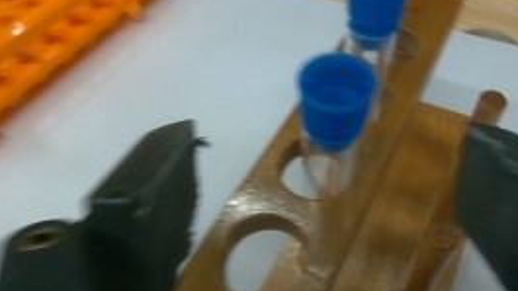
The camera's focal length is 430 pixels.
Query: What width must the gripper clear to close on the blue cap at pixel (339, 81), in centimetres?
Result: Looks like 1.4 centimetres.
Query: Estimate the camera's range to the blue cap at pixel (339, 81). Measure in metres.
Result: The camera is 0.090 metres from the blue cap at pixel (339, 81).
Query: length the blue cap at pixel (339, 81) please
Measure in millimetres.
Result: Roughly 21 millimetres.
